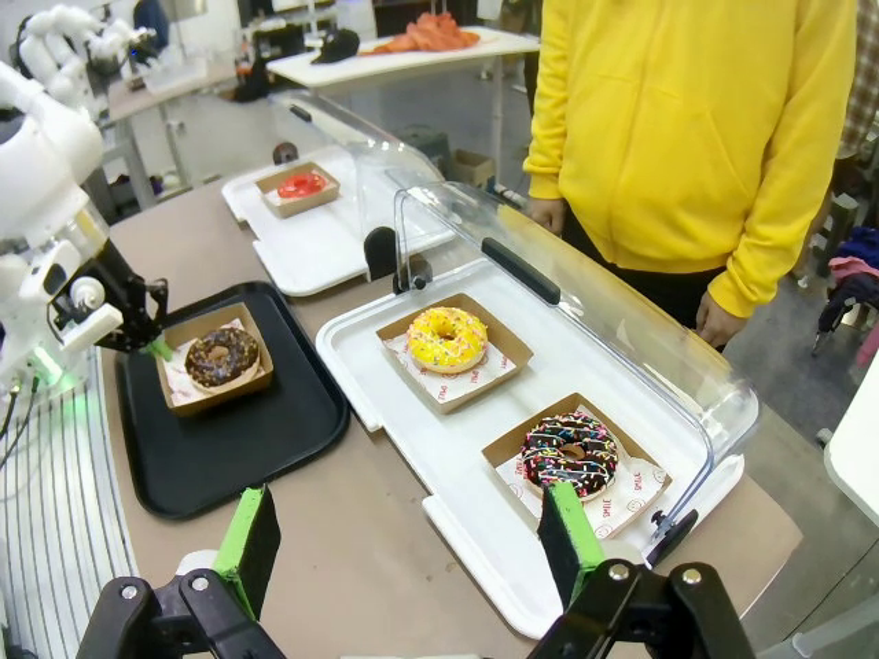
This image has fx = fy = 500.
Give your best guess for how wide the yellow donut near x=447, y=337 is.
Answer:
roughly 90 mm
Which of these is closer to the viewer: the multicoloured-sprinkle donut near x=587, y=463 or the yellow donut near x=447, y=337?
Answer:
The multicoloured-sprinkle donut, by the look of it.
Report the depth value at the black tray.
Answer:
Close to 499 mm.
